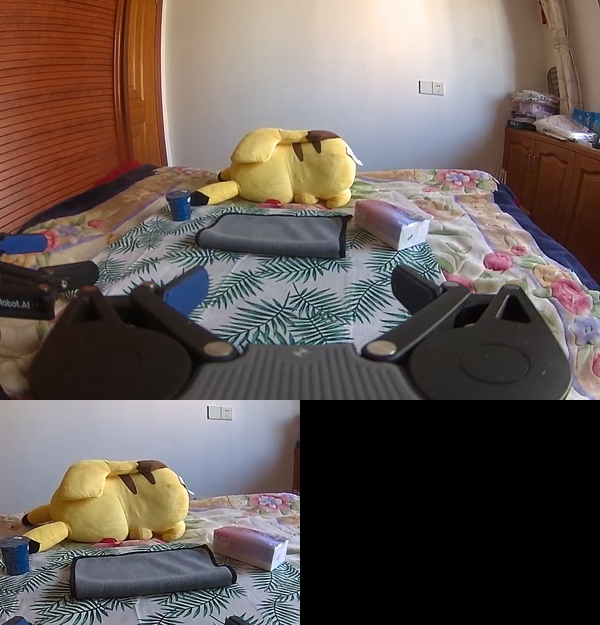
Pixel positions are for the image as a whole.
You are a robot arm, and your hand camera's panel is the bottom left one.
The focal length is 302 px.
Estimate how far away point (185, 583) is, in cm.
50.1
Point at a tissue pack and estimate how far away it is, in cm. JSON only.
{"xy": [251, 547], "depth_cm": 58.3}
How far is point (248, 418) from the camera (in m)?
1.670
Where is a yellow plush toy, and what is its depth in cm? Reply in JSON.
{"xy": [122, 504], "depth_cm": 78.0}
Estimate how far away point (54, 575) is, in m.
0.573
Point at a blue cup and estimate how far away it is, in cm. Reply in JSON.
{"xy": [14, 555], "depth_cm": 55.8}
